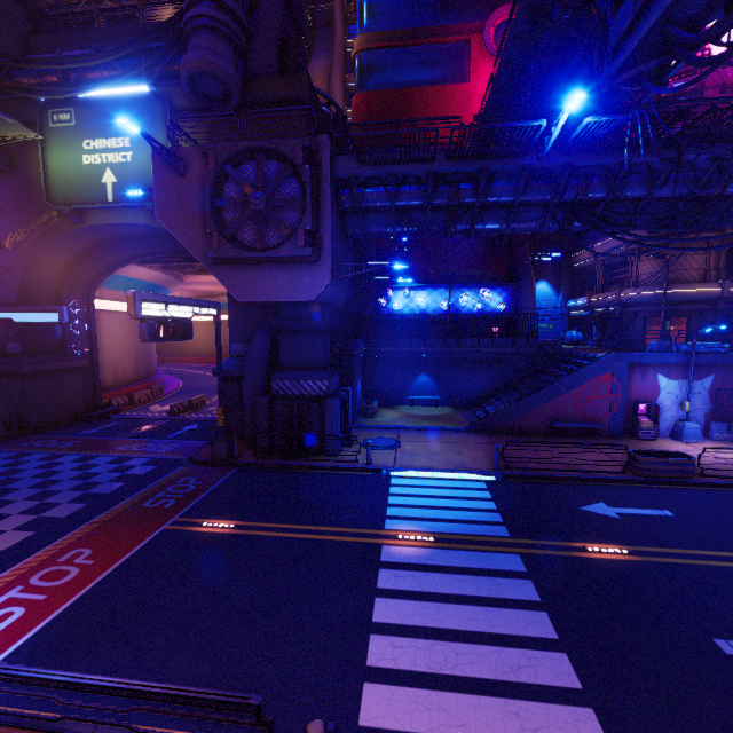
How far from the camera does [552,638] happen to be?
7398 millimetres

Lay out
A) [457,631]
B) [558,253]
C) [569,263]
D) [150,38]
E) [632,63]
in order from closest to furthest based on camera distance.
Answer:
[457,631]
[632,63]
[150,38]
[558,253]
[569,263]

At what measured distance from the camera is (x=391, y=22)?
107 ft

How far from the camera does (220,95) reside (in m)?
17.5

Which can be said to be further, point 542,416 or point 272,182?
point 542,416

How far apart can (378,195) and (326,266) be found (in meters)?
3.96

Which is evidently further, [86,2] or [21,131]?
[86,2]

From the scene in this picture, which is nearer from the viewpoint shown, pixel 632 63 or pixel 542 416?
pixel 632 63

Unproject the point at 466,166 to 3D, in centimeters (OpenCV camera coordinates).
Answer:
(379, -757, 1388)

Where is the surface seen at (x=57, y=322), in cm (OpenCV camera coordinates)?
(-1632, -233, 1938)

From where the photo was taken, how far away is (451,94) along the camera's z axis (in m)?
32.2

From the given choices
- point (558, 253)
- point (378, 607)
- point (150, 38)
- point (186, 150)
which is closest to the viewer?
point (378, 607)

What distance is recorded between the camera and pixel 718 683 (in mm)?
6457

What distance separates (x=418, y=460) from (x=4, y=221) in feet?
89.4

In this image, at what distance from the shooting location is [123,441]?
67.1ft

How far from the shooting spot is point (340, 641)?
7.33 metres

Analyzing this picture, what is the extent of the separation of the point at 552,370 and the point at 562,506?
13922 mm

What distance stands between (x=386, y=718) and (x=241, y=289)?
13.8 meters

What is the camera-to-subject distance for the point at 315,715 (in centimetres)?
594

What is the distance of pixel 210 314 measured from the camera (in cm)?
1596

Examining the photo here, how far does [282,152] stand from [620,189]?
1268 cm

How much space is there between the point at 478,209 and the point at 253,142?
9415 mm

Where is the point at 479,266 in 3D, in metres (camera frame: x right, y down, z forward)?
(10.29, -9.14, 33.44)
